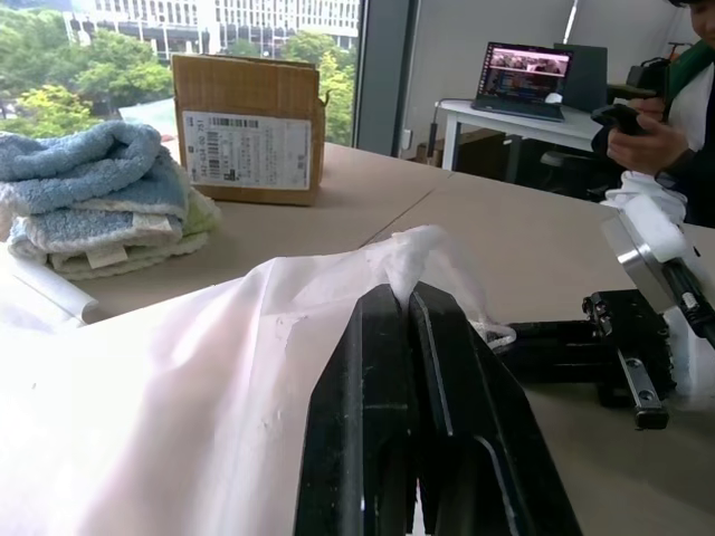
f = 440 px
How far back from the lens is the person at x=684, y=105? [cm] 95.1 cm
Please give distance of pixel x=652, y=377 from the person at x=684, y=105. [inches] 41.0 in
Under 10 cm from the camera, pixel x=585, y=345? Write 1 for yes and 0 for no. 0
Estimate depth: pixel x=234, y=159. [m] 0.441 m
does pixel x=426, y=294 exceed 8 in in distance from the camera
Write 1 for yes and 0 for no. 0
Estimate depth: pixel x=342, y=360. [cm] 6.9 cm
